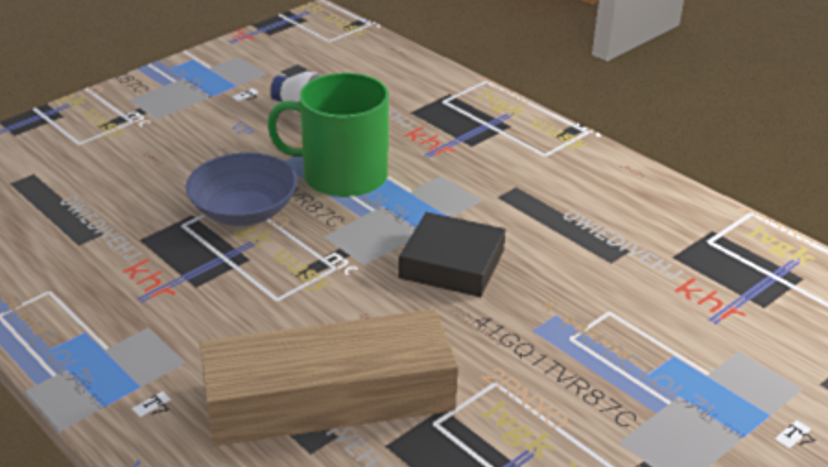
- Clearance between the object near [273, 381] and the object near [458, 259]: 8.4 centimeters
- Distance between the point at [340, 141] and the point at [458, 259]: 18.3 centimeters
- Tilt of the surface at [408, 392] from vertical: 0°
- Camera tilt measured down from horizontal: 36°
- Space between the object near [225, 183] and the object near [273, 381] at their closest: 19.1 centimeters
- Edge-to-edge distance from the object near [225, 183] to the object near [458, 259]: 12.9 centimeters
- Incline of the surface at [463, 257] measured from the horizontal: 0°
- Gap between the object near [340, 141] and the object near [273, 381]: 24.7 centimeters
